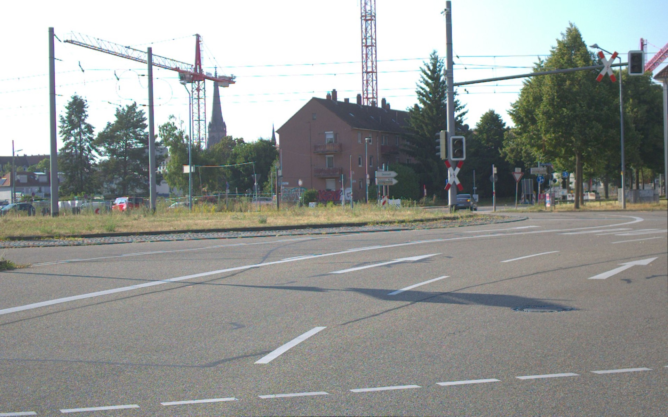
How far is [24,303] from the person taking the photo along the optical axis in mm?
15479

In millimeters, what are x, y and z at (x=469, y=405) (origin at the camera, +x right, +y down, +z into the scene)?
(971, 1403, 8379)

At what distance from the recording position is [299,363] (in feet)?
33.7

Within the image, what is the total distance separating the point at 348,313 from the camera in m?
14.2

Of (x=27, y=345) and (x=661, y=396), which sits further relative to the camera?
(x=27, y=345)

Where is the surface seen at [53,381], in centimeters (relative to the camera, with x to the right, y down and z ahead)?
(-218, 138, 934)

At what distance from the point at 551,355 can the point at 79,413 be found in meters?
4.54

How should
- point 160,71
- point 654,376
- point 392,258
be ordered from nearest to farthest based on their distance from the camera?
1. point 654,376
2. point 392,258
3. point 160,71

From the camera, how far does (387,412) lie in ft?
26.5

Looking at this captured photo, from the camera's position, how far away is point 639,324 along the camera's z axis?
12933 millimetres

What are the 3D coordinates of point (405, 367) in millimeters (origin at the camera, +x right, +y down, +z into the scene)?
(621, 1373, 10080)

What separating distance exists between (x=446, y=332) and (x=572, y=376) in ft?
9.27

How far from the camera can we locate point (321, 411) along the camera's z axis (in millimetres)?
8094

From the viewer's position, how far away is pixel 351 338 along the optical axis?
11.9 m

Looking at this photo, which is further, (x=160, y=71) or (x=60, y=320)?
(x=160, y=71)

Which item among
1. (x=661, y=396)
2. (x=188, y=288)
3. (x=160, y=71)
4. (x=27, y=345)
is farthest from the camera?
(x=160, y=71)

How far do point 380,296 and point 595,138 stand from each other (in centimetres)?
6248

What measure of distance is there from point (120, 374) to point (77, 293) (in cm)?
749

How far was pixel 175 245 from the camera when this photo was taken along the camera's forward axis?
28.3 m

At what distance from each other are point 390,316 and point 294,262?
8.97 m

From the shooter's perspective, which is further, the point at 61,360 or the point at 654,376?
the point at 61,360

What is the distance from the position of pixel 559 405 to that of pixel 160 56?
54.9 metres

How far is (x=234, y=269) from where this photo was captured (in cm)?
2103
